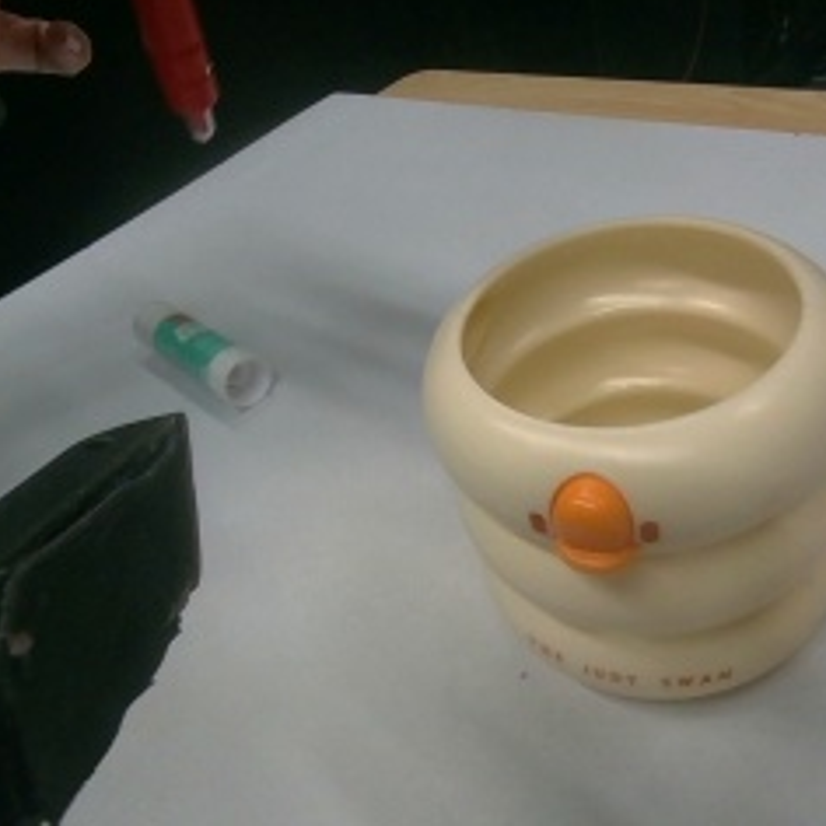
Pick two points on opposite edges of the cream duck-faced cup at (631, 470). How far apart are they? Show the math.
Actual size: about 12.4 cm
Opposite edges: (603, 689), (665, 217)
Size in the image = sqrt((665 - 603)^2 + (689 - 217)^2) = 476 px
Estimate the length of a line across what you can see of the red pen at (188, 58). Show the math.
Actual size: about 1.3 cm
Opposite edges: (154, 68), (208, 53)
Size in the image = sqrt((208 - 154)^2 + (68 - 53)^2) = 56 px
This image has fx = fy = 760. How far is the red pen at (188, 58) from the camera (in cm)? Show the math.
Depth = focal length * actual size / size in the image = 760 * 1.3 / 56 = 17.6 cm
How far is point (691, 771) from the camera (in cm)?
19.3
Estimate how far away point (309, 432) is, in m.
0.33
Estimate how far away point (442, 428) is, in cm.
17.5
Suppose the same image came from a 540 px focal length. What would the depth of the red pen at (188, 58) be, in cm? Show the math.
Depth = focal length * actual size / size in the image = 540 * 1.3 / 56 = 12.5 cm
